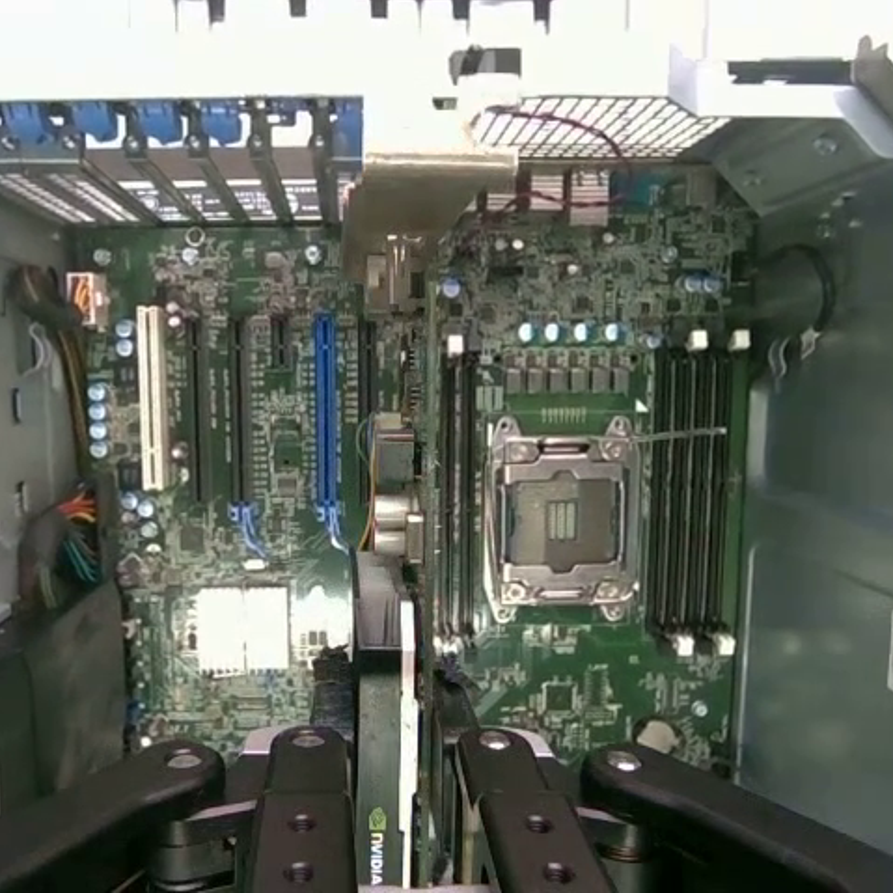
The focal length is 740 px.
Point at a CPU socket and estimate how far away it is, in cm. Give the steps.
Location: (560, 493)
Opposite edges: (560, 436), (562, 605)
Apparent span = sqrt((562 - 560)^2 + (605 - 436)^2) = 169 px
Real span ≈ 8.4 cm
Distance from the camera = focal length * real span / apparent span = 740 * 8.4 / 169 = 36.8 cm
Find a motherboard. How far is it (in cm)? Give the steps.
Location: (543, 409)
Opposite edges: (93, 456), (741, 471)
Apparent span = sqrt((741 - 93)^2 + (471 - 456)^2) = 648 px
Real span ≈ 31.8 cm
Distance from the camera = focal length * real span / apparent span = 740 * 31.8 / 648 = 36.3 cm
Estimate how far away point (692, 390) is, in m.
0.354
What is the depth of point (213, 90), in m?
0.198
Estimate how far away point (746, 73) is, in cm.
21.7
